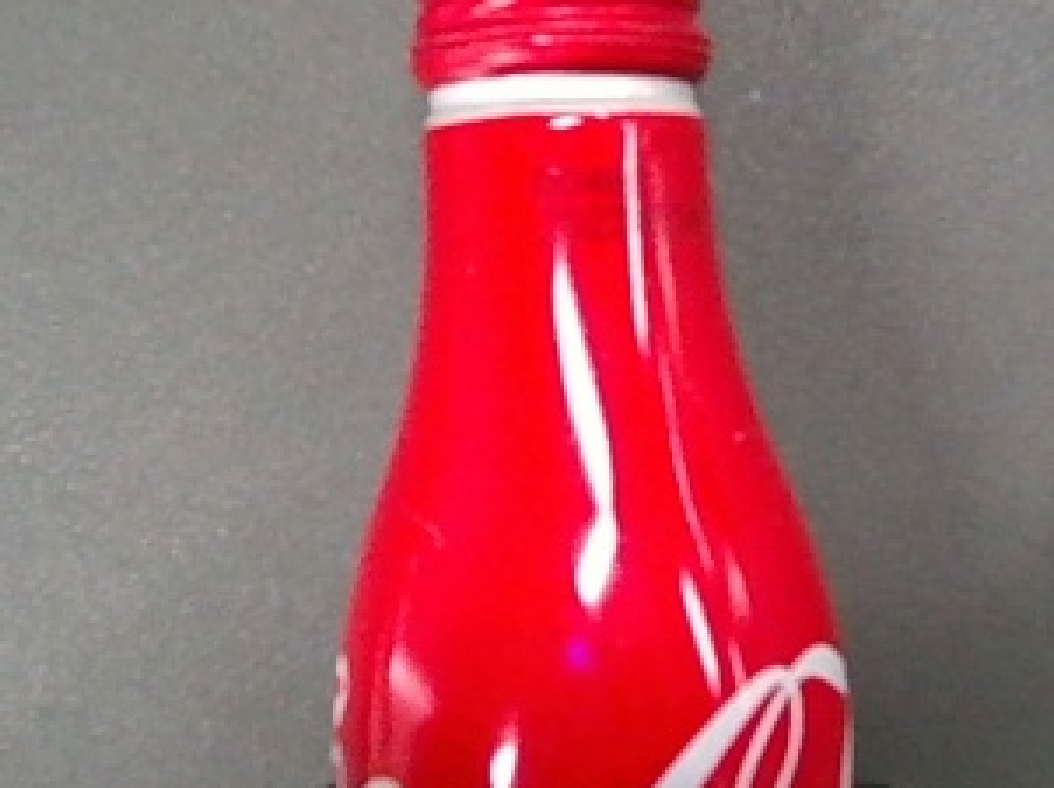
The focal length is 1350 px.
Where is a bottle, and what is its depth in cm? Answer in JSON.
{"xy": [590, 754], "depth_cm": 11.0}
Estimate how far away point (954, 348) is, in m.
0.157
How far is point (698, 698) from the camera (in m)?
0.112
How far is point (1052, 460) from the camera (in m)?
0.157
